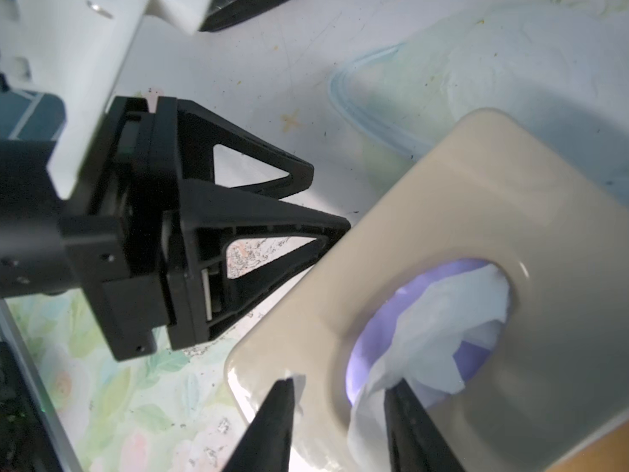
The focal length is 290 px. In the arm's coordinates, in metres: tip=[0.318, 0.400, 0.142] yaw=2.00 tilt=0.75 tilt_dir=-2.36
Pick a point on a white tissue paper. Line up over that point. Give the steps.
White tissue paper: at (476, 290)
Spot straight below the gripper: (348, 373)
Gap right in the image ≈ 0.050 m
Gap up in the image ≈ 0.030 m
Image right, in the arm's axes = (cos(yaw), sin(yaw)) = (cos(2.00), sin(2.00)) = (-0.416, 0.909)
Image up, in the arm's axes = (-sin(yaw), cos(yaw)) = (-0.909, -0.416)
Move = gap right × image right + gap up × image up = 0.050 × (-0.416, 0.909) + 0.030 × (-0.909, -0.416) = (-0.048, 0.033) m
Goal = tip + move = (0.318, 0.400) + (-0.048, 0.033) = (0.270, 0.433) m
Length of the move = √((-0.048)² + 0.033²) = 0.058 m
Lined up before moving (within 0.02 m)? 0.058 ≥ 0.02, so no
